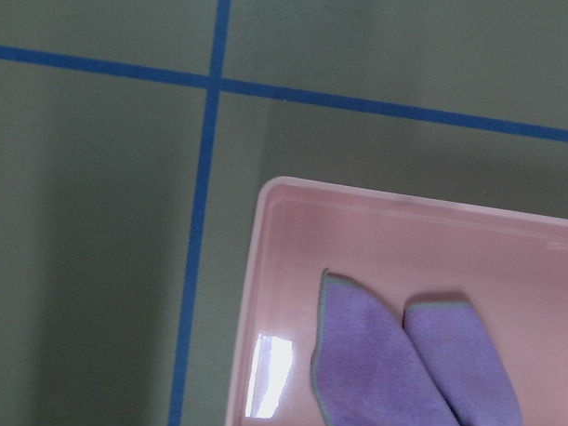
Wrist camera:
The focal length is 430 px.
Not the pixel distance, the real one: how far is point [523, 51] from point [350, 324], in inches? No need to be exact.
Roughly 10 inches in a straight line.

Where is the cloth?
The purple cloth is inside the pink tray.

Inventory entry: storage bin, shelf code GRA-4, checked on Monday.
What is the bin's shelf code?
GRA-4

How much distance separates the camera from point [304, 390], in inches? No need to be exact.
Roughly 14 inches.

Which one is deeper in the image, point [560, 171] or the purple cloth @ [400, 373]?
Point [560, 171] is the more distant one.

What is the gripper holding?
No gripper is visible, and nothing is seen being held.

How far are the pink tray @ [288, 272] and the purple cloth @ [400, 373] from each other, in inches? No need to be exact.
I'd say 4 inches.

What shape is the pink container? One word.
Rectangular

